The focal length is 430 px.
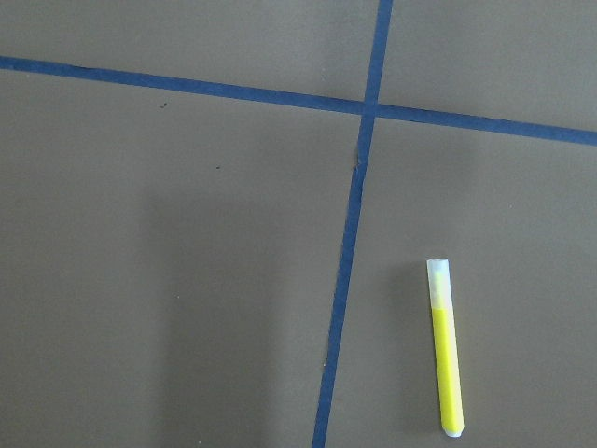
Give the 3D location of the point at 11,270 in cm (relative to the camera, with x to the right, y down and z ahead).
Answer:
(-23.3, 3.9, 34.8)

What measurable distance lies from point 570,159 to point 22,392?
1.535 feet

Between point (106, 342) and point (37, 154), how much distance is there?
0.527ft

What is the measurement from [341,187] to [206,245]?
116 millimetres

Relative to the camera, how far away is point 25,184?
0.347 metres

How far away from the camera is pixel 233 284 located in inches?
13.35

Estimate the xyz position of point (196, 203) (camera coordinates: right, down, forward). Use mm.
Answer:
(-81, -15, 340)

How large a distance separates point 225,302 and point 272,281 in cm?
4.1

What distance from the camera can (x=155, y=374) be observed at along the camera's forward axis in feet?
1.126

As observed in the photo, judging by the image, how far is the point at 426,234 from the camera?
0.330 metres

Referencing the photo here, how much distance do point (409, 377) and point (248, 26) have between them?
0.299m

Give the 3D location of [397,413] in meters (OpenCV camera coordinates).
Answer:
(0.076, 0.147, 0.333)

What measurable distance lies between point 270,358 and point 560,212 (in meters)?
0.247

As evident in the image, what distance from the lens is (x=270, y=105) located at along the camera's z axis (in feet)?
1.099

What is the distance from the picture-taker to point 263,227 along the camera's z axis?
337 mm

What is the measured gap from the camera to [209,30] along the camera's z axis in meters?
0.337

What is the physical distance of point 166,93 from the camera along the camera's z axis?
1.114ft

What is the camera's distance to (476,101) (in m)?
0.326

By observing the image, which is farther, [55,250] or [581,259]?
[55,250]

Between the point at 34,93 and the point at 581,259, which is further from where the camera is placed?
the point at 34,93
